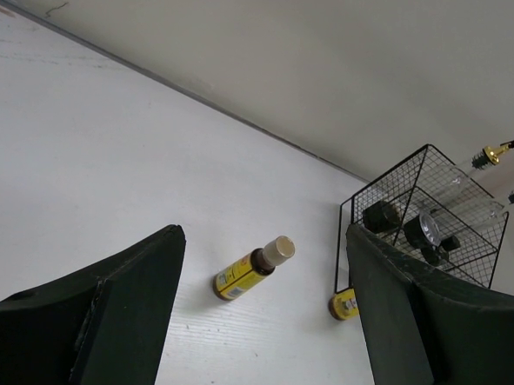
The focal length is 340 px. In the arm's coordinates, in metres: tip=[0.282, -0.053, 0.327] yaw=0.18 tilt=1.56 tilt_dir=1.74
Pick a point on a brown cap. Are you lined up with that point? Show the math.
Brown cap: pixel (278, 250)
Going straight down, the gripper lands at: (103, 363)
Gap right in the picture ≈ 0.126 m
Gap up in the picture ≈ 0.108 m
Picture right, in the arm's axes = (cos(yaw), sin(yaw)) = (cos(0.18), sin(0.18)) = (0.984, 0.179)
Picture up, in the arm's axes = (-sin(yaw), cos(yaw)) = (-0.179, 0.984)
Move = gap right × picture right + gap up × picture up = 0.126 × (0.984, 0.179) + 0.108 × (-0.179, 0.984) = (0.105, 0.129) m
Target = tip + move = (0.282, -0.053) + (0.105, 0.129) = (0.387, 0.076) m
Distance to move = √(0.105² + 0.129²) = 0.166 m
Lined up (within 0.02 m)? 0.166 ≥ 0.02, so no
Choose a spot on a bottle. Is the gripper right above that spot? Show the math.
Bottle: pixel (253, 268)
Going straight down, the gripper lands at: (103, 363)
Gap right in the picture ≈ 0.123 m
Gap up in the picture ≈ 0.105 m
Picture right, in the arm's axes = (cos(yaw), sin(yaw)) = (cos(0.18), sin(0.18)) = (0.984, 0.179)
Picture up, in the arm's axes = (-sin(yaw), cos(yaw)) = (-0.179, 0.984)
Move = gap right × picture right + gap up × picture up = 0.123 × (0.984, 0.179) + 0.105 × (-0.179, 0.984) = (0.102, 0.125) m
Target = tip + move = (0.282, -0.053) + (0.102, 0.125) = (0.384, 0.072) m
Distance to move = √(0.102² + 0.125²) = 0.161 m
Lined up (within 0.02 m)? 0.161 ≥ 0.02, so no
